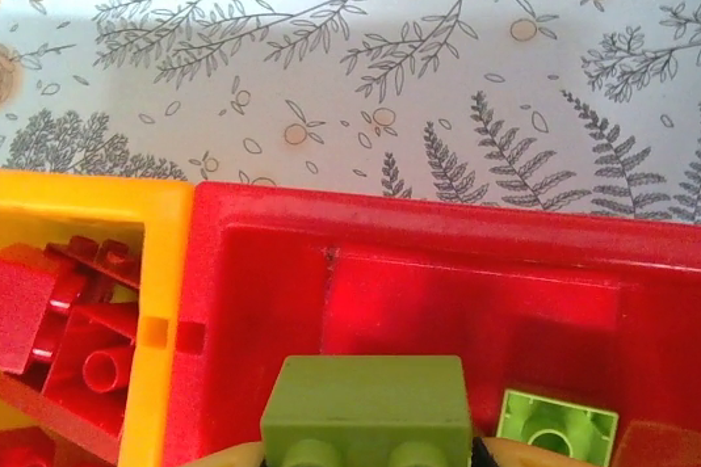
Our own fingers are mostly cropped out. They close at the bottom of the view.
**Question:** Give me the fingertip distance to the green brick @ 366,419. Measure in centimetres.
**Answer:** 1.7 centimetres.

